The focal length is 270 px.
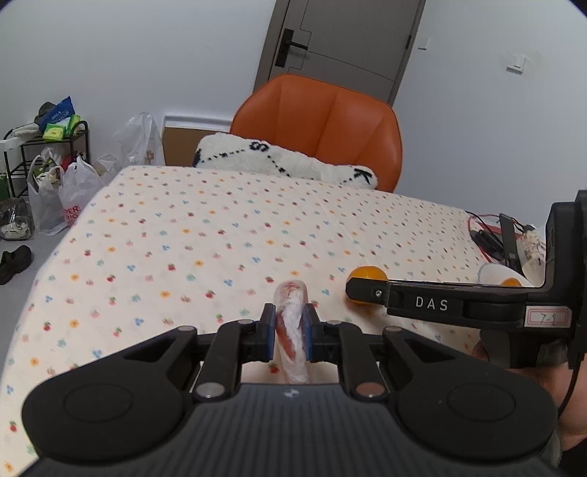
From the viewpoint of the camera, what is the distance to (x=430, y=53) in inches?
45.10

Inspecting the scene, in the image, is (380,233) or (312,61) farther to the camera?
(312,61)

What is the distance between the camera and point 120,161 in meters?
1.225

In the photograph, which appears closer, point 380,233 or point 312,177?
point 380,233

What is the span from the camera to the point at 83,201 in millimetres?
1013

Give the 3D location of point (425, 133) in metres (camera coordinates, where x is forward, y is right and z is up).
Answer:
(1.284, 0.734, 0.616)

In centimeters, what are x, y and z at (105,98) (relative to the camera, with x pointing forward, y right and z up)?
(114.5, -108.2, 85.7)

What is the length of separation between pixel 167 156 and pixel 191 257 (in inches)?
55.13

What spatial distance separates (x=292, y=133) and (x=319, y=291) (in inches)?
23.78

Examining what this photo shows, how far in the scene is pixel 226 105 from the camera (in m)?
1.389

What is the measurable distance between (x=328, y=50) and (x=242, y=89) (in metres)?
0.549

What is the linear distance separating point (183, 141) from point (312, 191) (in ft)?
4.130

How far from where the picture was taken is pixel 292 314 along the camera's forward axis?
0.145 m

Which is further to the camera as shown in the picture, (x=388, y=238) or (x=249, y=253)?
(x=388, y=238)

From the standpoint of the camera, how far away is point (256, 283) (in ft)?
0.777

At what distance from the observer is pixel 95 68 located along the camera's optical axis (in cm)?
100.3

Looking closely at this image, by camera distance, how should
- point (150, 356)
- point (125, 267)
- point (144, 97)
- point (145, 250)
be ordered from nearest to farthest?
point (150, 356)
point (125, 267)
point (145, 250)
point (144, 97)

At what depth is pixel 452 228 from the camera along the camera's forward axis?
0.447 metres

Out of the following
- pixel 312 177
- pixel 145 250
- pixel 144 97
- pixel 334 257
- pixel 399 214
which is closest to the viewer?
pixel 145 250

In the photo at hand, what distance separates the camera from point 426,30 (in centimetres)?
113.1

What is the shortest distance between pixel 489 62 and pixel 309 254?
1327 millimetres

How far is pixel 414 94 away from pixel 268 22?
94.0cm

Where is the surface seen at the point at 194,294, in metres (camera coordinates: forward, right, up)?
(0.209, -0.079, -0.040)
